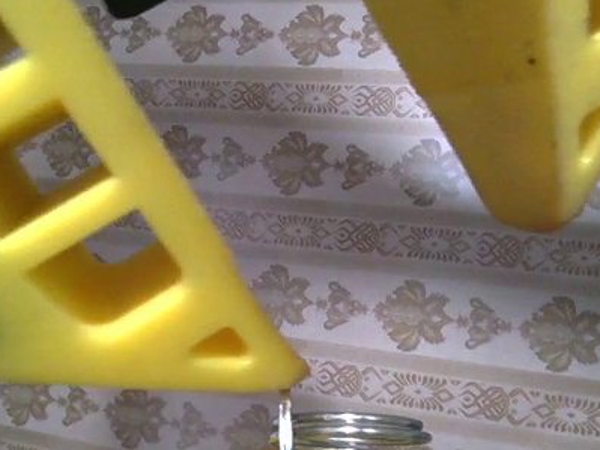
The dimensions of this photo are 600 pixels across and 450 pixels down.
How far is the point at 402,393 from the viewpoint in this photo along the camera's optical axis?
552 mm

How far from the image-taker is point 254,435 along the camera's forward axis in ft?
1.869

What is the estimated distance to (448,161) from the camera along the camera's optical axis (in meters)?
0.586

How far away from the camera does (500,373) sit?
53.7 cm

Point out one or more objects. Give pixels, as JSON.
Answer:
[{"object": "key ring", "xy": [367, 435]}]

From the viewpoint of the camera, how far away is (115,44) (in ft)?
2.298

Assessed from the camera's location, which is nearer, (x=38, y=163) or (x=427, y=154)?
(x=427, y=154)

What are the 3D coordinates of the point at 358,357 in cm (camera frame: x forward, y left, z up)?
(56.8, -5.7, -13.0)

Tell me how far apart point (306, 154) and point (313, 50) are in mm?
115

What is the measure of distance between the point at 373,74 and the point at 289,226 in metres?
0.180

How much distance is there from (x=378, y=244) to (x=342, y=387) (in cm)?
14.5

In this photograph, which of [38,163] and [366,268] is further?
[38,163]

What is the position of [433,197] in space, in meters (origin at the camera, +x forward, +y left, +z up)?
(0.582, -0.131, 0.026)

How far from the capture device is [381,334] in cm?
56.7

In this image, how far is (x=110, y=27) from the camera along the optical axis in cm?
70.7

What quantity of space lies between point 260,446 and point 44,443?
24.7 centimetres

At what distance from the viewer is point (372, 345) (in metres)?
0.567

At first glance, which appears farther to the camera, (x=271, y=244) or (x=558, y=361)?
(x=271, y=244)
